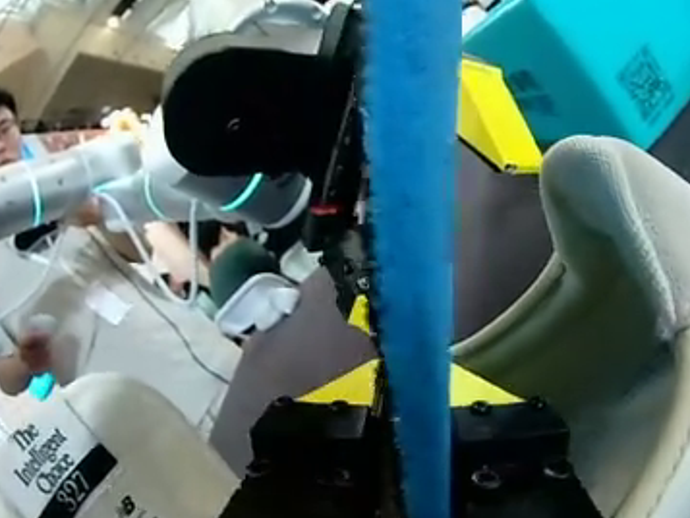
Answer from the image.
From where the picture was taken, the point at 582,182 is about 7 centimeters away.
From where the picture was taken, the point at 124,28 is about 492 centimeters away.
From where the picture was taken, the point at 478,352 is about 13 centimeters away.
